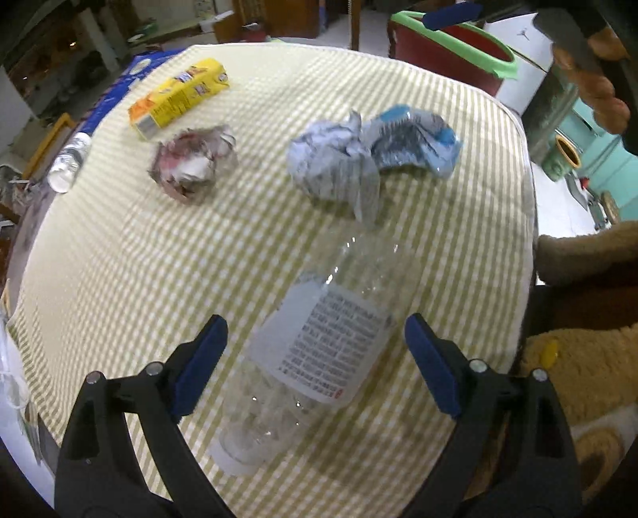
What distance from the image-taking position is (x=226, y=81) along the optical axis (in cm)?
23.5

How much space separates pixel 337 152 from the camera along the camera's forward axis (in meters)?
0.145

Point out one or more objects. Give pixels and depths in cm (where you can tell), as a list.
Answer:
- crumpled reddish paper ball [191,163]: 15.1 cm
- clear plastic bottle [314,351]
- yellow carton [179,95]: 20.6 cm
- crumpled grey-blue wrapper [367,155]: 14.8 cm
- striped tablecloth [119,255]: 17.5 cm

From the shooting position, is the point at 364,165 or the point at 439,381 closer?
the point at 439,381

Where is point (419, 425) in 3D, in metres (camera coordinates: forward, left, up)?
(0.120, -0.066, -0.114)

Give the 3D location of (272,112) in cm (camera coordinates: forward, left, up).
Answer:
(22.4, 4.6, 14.3)

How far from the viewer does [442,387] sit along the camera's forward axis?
2.80 inches

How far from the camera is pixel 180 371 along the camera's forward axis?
0.066 meters

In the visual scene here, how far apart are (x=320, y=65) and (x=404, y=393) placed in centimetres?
36.2

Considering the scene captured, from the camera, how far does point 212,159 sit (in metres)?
0.158

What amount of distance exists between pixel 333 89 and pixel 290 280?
0.719 feet

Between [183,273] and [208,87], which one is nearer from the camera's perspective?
[183,273]

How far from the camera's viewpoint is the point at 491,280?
151 millimetres

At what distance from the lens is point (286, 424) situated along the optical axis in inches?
4.82

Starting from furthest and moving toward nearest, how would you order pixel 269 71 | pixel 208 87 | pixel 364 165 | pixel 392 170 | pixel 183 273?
pixel 269 71 > pixel 208 87 > pixel 392 170 > pixel 183 273 > pixel 364 165

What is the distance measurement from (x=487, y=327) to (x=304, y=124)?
0.233 m

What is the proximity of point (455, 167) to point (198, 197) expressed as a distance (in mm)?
229

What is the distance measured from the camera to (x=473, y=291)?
5.92 inches
